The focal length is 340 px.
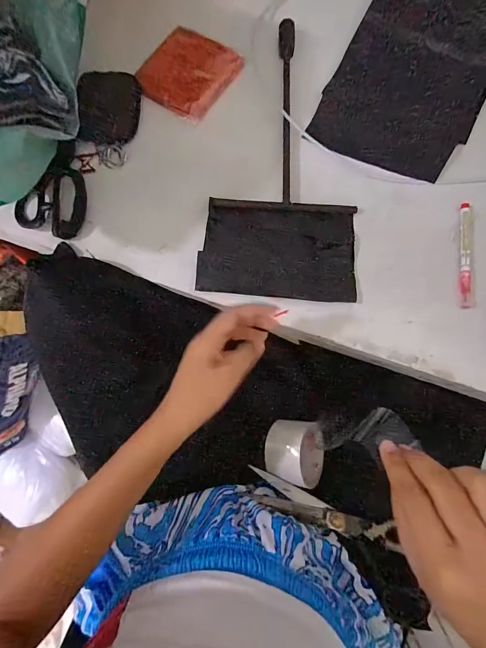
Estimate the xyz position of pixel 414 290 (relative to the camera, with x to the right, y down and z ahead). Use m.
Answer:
(0.208, -0.041, 0.406)

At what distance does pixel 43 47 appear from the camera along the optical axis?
378mm

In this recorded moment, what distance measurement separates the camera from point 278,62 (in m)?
0.48

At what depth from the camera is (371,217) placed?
42.9 cm

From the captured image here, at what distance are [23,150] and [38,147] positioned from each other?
28 mm

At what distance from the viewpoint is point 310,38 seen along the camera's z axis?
1.604ft

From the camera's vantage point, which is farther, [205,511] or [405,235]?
[405,235]

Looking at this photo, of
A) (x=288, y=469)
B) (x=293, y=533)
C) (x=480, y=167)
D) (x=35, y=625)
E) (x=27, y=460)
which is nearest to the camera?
(x=35, y=625)

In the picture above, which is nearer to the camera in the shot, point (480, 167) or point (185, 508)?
point (185, 508)

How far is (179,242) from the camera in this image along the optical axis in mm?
430

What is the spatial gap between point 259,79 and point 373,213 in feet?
0.84

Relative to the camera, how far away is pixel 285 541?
0.34m

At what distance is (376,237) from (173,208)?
0.858 feet

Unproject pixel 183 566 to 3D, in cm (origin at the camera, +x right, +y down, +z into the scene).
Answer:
(-5.6, 22.8, 31.5)

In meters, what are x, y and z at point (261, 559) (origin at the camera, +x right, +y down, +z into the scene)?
(0.017, 0.223, 0.318)

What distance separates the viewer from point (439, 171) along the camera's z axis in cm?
43.9

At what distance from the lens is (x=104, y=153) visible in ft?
1.50

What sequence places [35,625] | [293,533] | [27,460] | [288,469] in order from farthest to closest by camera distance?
1. [27,460]
2. [288,469]
3. [293,533]
4. [35,625]

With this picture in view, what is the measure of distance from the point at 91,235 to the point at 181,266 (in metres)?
0.13

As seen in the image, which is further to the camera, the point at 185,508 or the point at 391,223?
the point at 391,223

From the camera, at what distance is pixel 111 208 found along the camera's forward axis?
0.44 m

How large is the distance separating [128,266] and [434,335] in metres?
0.39

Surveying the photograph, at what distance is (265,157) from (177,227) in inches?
5.99
